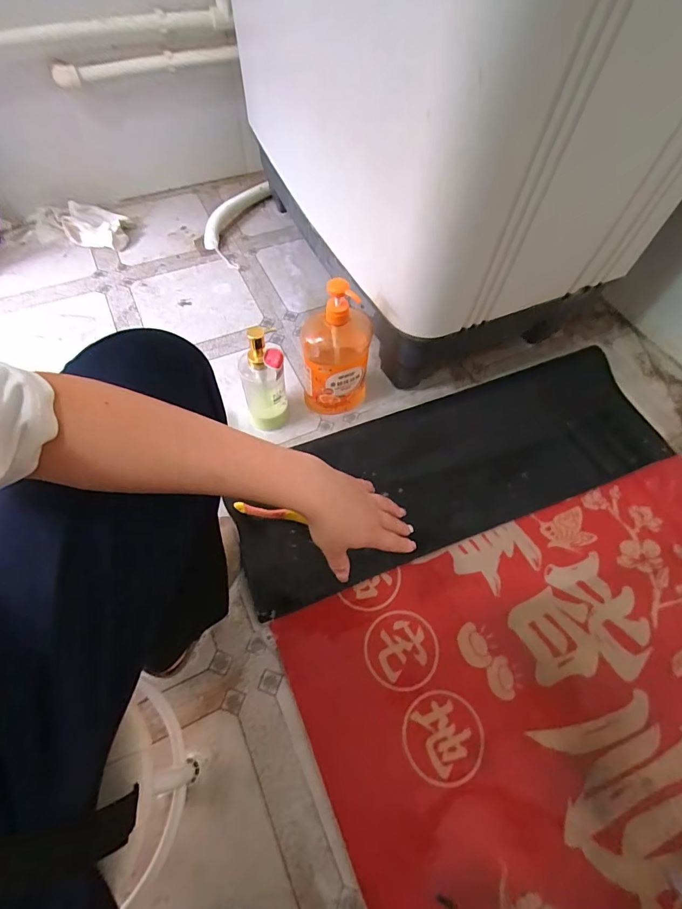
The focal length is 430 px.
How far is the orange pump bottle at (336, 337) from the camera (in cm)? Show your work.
Endpoints: (336, 277), (336, 414)
Physical size ≈ 24.0 cm
Apparent size = 414 - 277 = 137 px
Distance from the camera = focal length × physical size / apparent size = 430 × 24.0 / 137 = 75.3 cm
